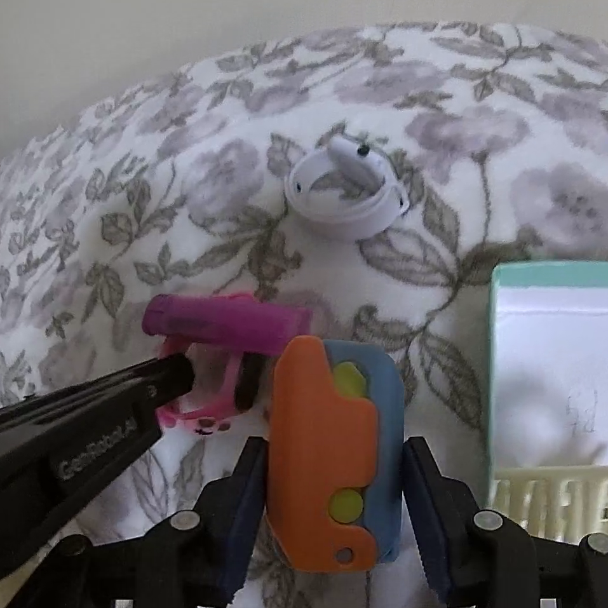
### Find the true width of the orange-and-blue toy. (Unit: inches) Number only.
1.5

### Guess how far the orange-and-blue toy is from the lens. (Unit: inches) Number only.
4.1

